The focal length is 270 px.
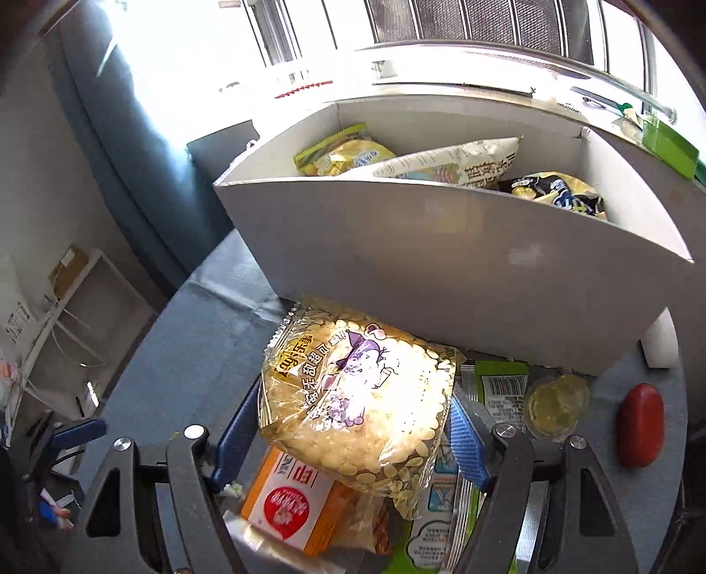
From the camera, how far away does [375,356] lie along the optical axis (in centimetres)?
10.2

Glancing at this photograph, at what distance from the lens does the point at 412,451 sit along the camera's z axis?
0.255ft

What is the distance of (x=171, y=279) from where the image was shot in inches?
24.42

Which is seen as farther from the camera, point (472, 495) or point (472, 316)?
point (472, 316)

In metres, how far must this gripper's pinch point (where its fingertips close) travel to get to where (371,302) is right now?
0.06

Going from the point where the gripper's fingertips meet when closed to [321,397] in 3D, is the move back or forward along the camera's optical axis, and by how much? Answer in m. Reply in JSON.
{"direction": "back", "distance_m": 0.038}

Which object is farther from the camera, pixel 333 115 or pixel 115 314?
pixel 115 314

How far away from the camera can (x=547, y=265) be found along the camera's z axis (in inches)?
3.77

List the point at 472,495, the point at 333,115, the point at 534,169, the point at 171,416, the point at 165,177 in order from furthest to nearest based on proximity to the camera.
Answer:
the point at 165,177 > the point at 333,115 > the point at 534,169 > the point at 171,416 > the point at 472,495

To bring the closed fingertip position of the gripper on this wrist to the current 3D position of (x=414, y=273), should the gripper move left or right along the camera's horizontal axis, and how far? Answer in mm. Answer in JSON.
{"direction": "right", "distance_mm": 33}

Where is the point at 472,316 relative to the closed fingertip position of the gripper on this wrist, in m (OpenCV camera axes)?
(0.071, -0.030, 0.017)

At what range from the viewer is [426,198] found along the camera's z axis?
0.10 metres

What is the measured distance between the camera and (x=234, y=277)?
0.904ft

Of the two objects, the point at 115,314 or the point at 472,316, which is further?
the point at 115,314

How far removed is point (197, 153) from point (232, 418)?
24.53 inches

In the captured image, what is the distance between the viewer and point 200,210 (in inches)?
20.13

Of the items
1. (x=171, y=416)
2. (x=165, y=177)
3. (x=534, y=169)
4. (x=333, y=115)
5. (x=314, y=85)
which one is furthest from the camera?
(x=314, y=85)

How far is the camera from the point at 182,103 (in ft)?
1.35

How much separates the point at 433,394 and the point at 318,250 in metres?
0.10

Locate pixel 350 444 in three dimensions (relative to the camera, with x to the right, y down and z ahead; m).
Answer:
(0.001, 0.045, 0.080)

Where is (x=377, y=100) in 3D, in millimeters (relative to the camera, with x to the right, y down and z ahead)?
(31, -221, 232)

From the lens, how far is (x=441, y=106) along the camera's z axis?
0.688 ft

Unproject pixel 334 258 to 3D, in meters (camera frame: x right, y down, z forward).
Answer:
(-0.008, -0.027, 0.158)

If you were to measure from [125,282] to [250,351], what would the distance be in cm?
80.7

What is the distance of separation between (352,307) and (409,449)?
0.12 metres

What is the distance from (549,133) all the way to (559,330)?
8.05 inches

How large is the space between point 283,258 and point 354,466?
0.14 metres
